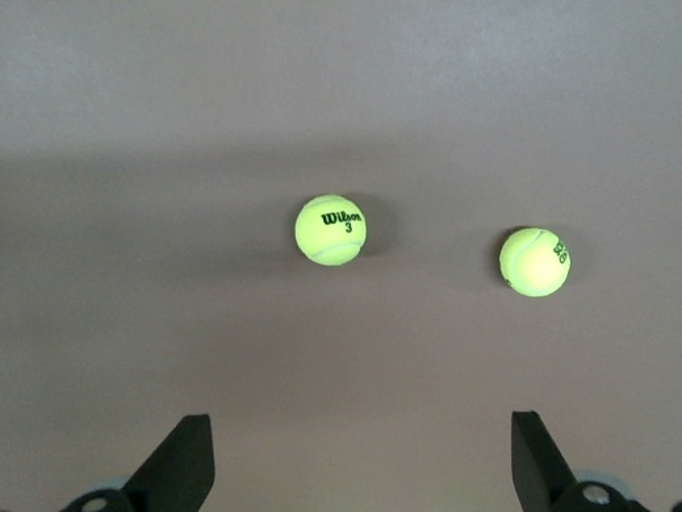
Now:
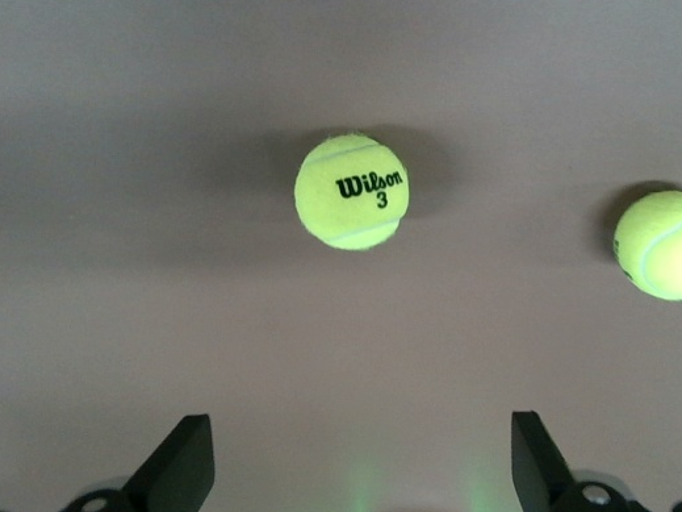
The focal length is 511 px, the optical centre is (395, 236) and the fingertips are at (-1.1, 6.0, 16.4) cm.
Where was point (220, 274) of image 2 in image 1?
[234, 297]
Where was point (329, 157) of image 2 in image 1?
[317, 203]
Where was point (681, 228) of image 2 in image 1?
[531, 243]
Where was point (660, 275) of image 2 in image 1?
[524, 275]
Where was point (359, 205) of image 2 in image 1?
[334, 230]
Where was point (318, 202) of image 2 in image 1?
[309, 228]
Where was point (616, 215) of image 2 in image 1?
[499, 246]
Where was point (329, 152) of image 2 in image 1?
[317, 201]
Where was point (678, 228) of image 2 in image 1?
[530, 244]
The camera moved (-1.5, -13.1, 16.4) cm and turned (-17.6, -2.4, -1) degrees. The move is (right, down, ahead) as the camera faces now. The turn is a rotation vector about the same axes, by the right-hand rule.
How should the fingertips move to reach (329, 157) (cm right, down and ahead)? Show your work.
Same point in image 1: (317, 203)
Lens distortion: small
With the camera's turn undone = (317, 203) rotated by (17.6, 2.4, 1) degrees = (336, 36)
Shift in y = 36 − 157 = -121 px
Pixels from centre = 36 − 236 = -200 px
Depth = (focal length × move down − pixels from centre × move ahead) ÷ shift = (511 × (-13.1) − (-200) × 16.4) ÷ (-121) = (-6694.1 − (-3280)) ÷ (-121) = -3414.1 ÷ (-121) = 28.2 cm
Right of the camera = (x − centre x) × depth ÷ focal length = (329 − 395) × 28.2 ÷ 511 = -3.6 cm
Down from the camera = (y − centre y) × depth ÷ focal length = (157 − 236) × 28.2 ÷ 511 = -4.4 cm
Offset = (right, down, depth) − fingertips = (-3.6, -4.4, 28.2) − (-1.1, 6.0, 16.4) = (-2.5, -10.4, 11.8) cm
If I closed now, would that point be between the fingertips? no
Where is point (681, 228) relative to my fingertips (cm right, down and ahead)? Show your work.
Same point in image 1: (531, 243)
Lens distortion: small
With the camera's turn undone = (531, 243) rotated by (17.6, 2.4, 1) degrees = (562, 83)
Shift in y = 83 − 228 = -145 px
Pixels from centre = 83 − 236 = -153 px
Depth = (focal length × move down − pixels from centre × move ahead) ÷ shift = (511 × (-13.1) − (-153) × 16.4) ÷ (-145) = (-6694.1 − (-2509.2)) ÷ (-145) = -4184.9 ÷ (-145) = 28.9 cm
Right of the camera ≈ 16.4 cm
Down from the camera ≈ -0.5 cm
Offset = (right, down, depth) − fingertips = (16.4, -0.5, 28.9) − (-1.1, 6.0, 16.4) = (17.5, -6.5, 12.5) cm
If I closed now, would that point be between the fingertips? no
